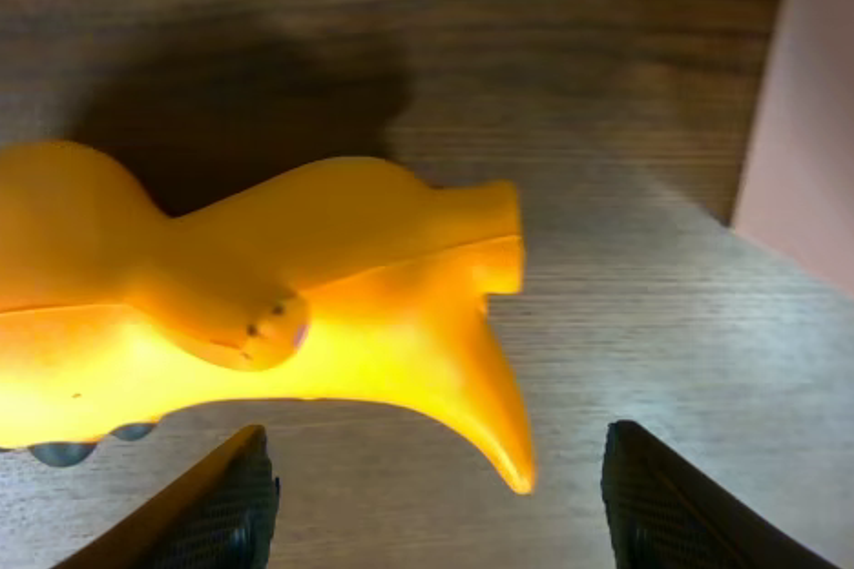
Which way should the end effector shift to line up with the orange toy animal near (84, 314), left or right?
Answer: Left
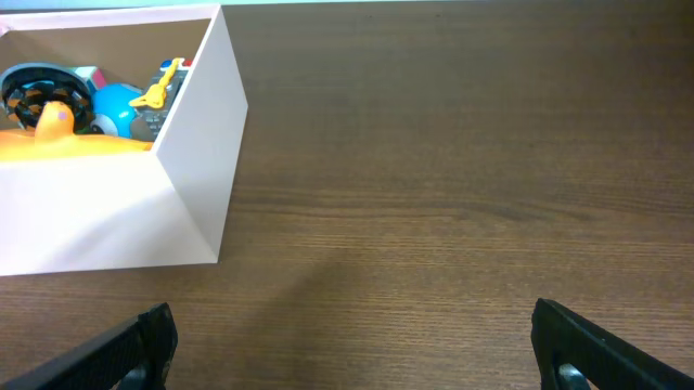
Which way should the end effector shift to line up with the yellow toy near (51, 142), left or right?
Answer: Left
